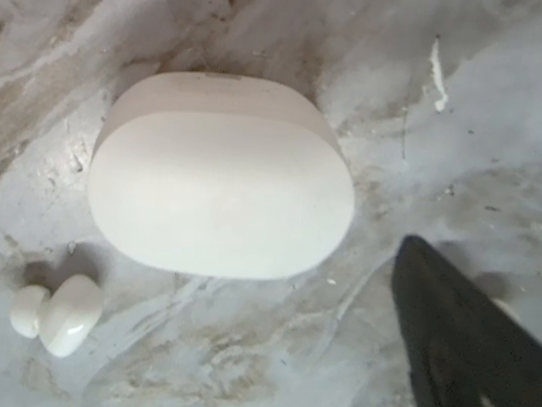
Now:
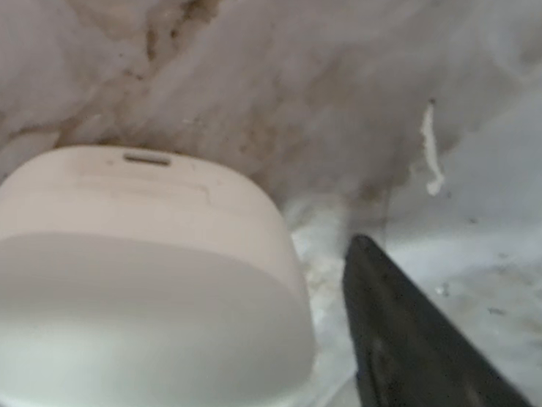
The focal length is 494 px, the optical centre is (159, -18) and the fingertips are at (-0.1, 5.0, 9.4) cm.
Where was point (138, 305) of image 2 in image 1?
[235, 166]
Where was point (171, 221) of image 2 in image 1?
[256, 109]
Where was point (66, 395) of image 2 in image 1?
[176, 242]
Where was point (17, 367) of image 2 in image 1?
[142, 211]
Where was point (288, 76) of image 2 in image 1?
[331, 17]
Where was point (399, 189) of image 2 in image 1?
[414, 106]
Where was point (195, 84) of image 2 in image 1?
[263, 24]
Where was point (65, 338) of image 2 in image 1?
[182, 192]
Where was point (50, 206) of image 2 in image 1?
[161, 100]
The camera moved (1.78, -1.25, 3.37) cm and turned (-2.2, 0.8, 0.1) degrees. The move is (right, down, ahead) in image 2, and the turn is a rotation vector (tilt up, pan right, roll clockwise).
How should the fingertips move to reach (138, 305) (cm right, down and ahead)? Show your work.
Match in image 1: (235, 166)
Lens distortion: small
Corrected for the turn = (235, 166) rotated by (2.2, -0.8, -0.1) degrees = (227, 144)
Parallax in y = 144 - 305 = -161 px
Pixels from centre = 144 - (-18) = 162 px
Depth = (focal length * move down - pixels from centre * move ahead) / parallax = (494 * (-1.25) - 162 * 3.37) / (-161) = (-617.5 - 545.94) / (-161) = -1163.44 / (-161) = 7.2 cm
Right of the camera: about -0.3 cm
Down from the camera: about 4.4 cm
Offset = (right, down, depth) - fingertips = (-0.3, 4.4, 7.2) - (-0.1, 5.0, 9.4) = (-0.2, -0.6, -2.2) cm
Between the fingers? maybe
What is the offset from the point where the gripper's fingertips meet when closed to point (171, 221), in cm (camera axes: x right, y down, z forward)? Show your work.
Match in image 1: (256, 109)
Lens distortion: small
Corrected for the turn = (256, 109) rotated by (2.2, -0.8, -0.1) degrees = (248, 89)
Parallax in y = 89 - 221 = -132 px
Pixels from centre = 89 - (-18) = 107 px
Depth = (focal length * move down - pixels from centre * move ahead) / parallax = (494 * (-1.25) - 107 * 3.37) / (-132) = (-617.5 - 360.59) / (-132) = -978.09 / (-132) = 7.4 cm
Right of the camera: about 0.2 cm
Down from the camera: about 3.4 cm
Offset = (right, down, depth) - fingertips = (0.2, 3.4, 7.4) - (-0.1, 5.0, 9.4) = (0.3, -1.6, -2.0) cm
Between the fingers? no
